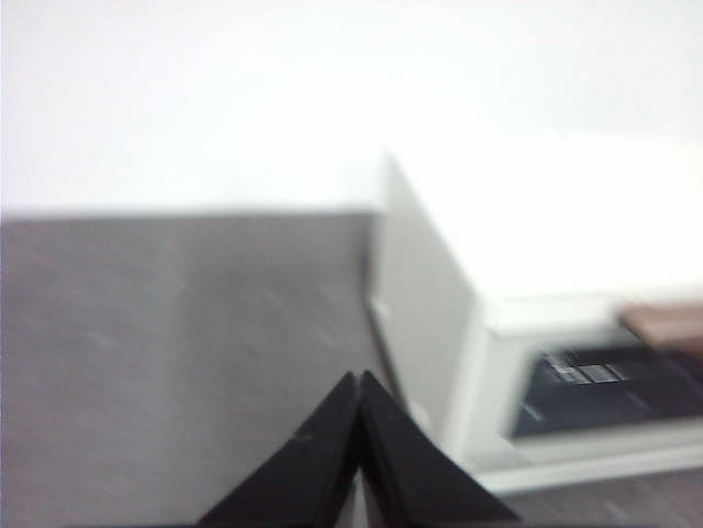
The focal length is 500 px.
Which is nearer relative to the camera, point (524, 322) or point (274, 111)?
point (524, 322)

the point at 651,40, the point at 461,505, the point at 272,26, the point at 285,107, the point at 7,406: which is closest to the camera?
the point at 461,505

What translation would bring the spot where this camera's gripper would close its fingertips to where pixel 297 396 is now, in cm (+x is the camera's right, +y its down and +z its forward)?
(-5.7, 8.8, 32.4)

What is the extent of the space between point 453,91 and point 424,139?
7.2 centimetres

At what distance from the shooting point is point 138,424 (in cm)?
40.9

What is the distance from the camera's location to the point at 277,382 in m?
0.46

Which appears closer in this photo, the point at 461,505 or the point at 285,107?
the point at 461,505

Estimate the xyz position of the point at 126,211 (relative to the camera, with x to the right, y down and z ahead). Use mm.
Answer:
(-313, -71, 673)

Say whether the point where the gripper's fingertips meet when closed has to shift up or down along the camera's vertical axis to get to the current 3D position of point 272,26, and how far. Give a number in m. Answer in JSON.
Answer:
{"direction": "up", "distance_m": 0.304}

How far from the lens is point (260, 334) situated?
509mm

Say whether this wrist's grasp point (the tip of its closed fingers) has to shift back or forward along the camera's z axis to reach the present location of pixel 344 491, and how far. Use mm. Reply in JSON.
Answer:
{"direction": "back", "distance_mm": 28}

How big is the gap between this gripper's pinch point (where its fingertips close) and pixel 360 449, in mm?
18

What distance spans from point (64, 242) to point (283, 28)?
36.9cm

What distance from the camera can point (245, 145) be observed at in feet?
2.15

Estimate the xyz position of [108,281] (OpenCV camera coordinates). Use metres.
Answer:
(-0.280, 0.018, 0.559)

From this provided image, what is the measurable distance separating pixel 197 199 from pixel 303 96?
0.20 m

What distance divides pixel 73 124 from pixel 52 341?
0.891ft

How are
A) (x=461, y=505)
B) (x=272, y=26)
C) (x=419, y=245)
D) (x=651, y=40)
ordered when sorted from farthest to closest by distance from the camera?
(x=651, y=40)
(x=272, y=26)
(x=419, y=245)
(x=461, y=505)

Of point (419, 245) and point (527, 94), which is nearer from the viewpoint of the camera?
point (419, 245)

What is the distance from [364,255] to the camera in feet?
2.13

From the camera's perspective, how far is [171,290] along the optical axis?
0.55 m

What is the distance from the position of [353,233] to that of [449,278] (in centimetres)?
41.3

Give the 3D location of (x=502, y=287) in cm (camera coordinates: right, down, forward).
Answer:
(7.6, 1.2, 26.5)

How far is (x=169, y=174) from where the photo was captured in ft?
2.15

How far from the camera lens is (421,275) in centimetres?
32.9

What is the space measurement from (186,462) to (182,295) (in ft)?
0.70

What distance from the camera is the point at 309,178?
701 mm
